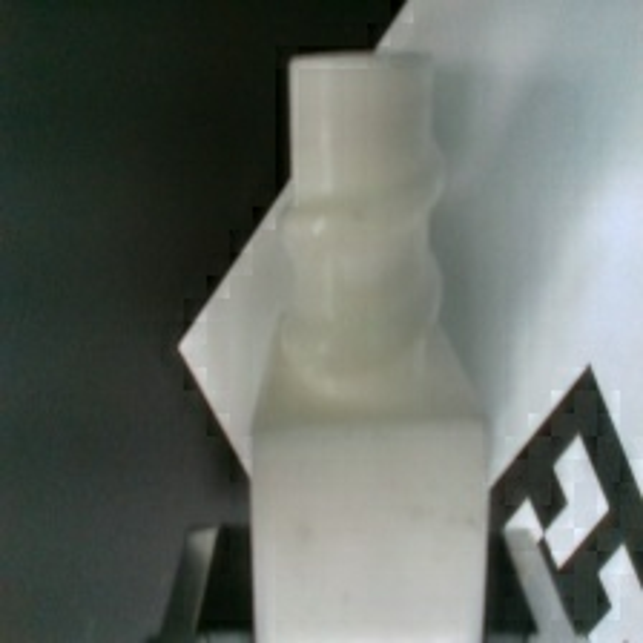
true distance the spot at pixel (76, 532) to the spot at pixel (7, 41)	6.3cm
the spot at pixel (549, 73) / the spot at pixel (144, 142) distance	8.4cm
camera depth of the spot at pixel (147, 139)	9.6cm
